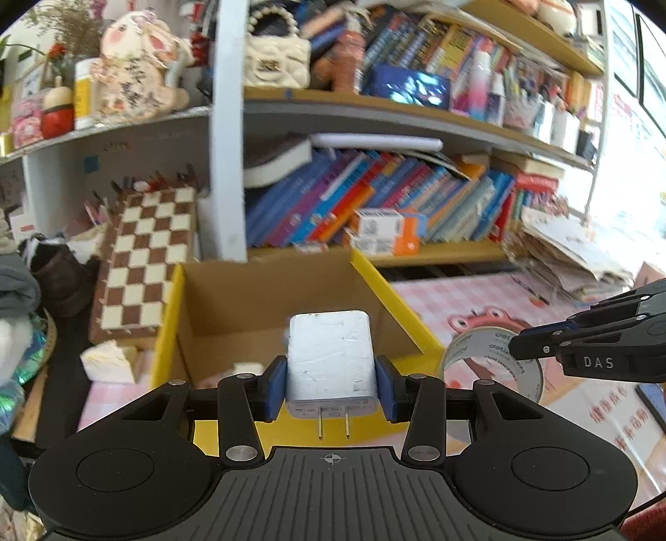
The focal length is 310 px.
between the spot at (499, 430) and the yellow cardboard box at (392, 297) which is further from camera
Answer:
the yellow cardboard box at (392, 297)
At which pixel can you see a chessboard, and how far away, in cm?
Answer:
(145, 258), 39.4 centimeters
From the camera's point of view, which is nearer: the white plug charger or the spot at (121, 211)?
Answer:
the white plug charger
